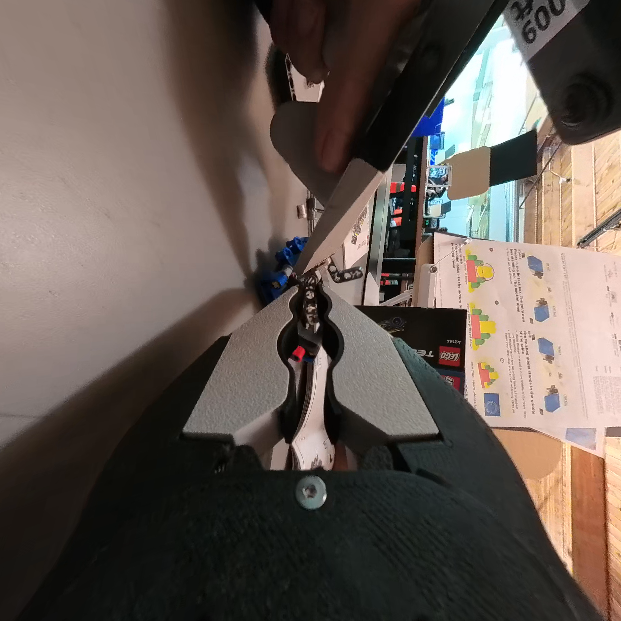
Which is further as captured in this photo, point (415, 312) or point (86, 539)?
point (415, 312)

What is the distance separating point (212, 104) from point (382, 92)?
0.245 feet

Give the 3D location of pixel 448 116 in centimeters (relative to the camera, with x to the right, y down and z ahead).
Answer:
(244.1, -343.2, 461.1)

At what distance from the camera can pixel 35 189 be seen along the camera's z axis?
0.067m

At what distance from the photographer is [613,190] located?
3.990m

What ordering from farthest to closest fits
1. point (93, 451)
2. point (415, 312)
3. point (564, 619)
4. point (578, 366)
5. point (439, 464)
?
point (578, 366) > point (415, 312) > point (93, 451) > point (439, 464) > point (564, 619)

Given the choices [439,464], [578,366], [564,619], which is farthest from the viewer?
[578,366]

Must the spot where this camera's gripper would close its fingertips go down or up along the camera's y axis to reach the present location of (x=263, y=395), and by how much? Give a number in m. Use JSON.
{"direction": "down", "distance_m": 0.038}

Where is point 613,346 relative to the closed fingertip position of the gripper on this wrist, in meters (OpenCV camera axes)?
(0.488, 0.073, 0.267)

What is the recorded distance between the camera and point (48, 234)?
7.0cm

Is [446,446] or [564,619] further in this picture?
[446,446]

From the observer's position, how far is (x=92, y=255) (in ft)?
0.260

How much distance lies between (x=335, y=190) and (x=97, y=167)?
0.087 meters

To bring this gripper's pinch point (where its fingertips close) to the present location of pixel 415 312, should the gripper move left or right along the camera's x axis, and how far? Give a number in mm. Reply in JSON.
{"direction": "right", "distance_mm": 123}

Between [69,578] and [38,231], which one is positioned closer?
[69,578]

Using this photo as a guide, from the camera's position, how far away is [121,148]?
85 mm

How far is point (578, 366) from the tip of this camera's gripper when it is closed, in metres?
0.489

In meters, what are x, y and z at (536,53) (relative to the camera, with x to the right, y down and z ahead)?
(0.110, -0.125, 0.127)

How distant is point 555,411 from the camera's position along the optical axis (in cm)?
38.0

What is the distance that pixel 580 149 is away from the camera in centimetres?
442.1

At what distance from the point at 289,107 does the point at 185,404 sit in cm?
13.2

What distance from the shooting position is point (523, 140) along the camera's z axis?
5.051 feet

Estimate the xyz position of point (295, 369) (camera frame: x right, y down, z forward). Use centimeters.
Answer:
(-1.3, 5.0, 21.9)

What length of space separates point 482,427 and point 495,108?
21.543 ft

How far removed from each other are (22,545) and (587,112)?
0.861 feet

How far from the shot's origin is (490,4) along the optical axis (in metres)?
0.084

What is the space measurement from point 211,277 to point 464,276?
0.397 metres
